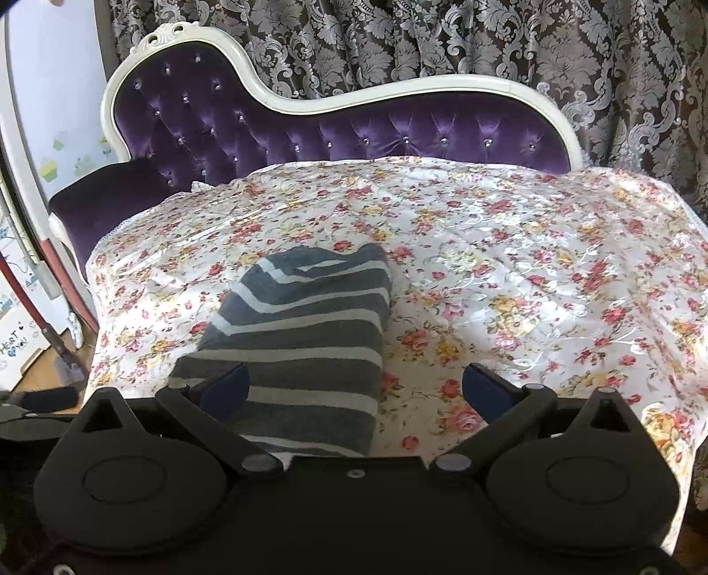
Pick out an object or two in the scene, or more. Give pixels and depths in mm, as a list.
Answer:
- floral sheet (508, 265): 345 mm

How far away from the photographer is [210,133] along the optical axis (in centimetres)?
76.8

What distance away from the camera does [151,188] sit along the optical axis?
2.470 ft

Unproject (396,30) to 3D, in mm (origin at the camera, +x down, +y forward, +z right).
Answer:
(-556, 549, 84)

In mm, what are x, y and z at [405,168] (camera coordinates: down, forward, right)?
(-236, 618, 95)

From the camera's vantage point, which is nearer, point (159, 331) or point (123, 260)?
point (159, 331)

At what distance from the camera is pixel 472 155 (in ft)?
2.067

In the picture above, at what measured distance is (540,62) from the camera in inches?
19.32

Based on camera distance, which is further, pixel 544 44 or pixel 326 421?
pixel 544 44

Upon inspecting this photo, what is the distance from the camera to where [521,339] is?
0.271m

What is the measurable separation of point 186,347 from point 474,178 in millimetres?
524

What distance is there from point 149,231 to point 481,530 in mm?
740

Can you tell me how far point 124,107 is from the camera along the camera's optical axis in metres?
0.649

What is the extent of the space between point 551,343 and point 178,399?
285mm

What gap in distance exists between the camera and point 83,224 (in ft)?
1.949

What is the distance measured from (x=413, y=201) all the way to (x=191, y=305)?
0.362 m

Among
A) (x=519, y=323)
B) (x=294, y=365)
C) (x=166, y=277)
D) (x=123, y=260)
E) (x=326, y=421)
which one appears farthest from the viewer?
(x=123, y=260)

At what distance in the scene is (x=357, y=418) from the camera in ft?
0.645
